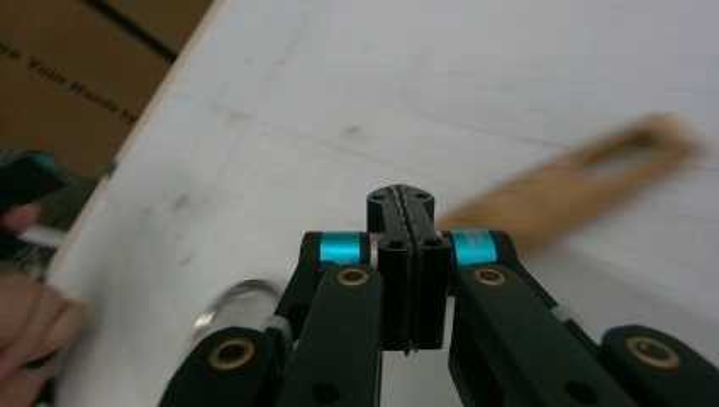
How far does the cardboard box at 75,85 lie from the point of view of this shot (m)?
1.461 m

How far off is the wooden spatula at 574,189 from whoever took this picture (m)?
0.117 m

